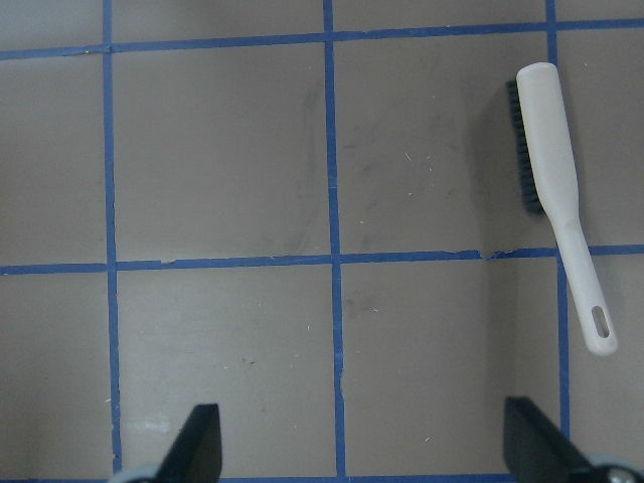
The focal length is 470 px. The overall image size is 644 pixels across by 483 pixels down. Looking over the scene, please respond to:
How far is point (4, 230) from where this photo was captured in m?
0.51

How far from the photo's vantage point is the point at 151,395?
19.93 inches

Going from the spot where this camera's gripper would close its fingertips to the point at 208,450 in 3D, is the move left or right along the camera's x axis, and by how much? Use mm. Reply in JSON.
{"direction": "left", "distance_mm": 44}

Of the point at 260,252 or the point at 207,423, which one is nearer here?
the point at 207,423

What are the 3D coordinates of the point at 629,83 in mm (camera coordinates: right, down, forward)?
(319, -168, 485)

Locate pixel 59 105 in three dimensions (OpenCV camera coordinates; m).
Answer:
(-0.288, -0.151, 0.509)

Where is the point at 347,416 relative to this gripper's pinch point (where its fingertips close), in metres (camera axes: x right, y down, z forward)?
(0.014, 0.126, 0.337)

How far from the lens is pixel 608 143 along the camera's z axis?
1.595 feet

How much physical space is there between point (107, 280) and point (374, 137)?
0.33 metres

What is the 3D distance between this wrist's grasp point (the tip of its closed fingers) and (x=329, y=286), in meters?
0.34

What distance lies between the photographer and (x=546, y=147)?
1.434 ft

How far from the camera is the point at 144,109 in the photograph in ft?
1.66

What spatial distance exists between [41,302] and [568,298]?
565 millimetres

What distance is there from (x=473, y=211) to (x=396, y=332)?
0.495ft

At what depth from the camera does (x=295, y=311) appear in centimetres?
50.0

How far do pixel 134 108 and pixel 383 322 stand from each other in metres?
0.35

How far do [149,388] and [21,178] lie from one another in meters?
0.27

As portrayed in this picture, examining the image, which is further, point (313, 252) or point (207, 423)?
point (313, 252)

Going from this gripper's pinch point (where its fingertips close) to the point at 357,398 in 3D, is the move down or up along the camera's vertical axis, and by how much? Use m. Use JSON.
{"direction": "down", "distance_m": 0.108}

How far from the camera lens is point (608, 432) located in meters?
0.49

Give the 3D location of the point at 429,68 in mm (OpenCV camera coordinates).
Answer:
(112, -184, 493)

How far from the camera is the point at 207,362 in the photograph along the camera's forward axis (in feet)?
1.65

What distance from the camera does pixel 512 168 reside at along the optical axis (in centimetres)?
49.0

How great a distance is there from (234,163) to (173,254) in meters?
0.12
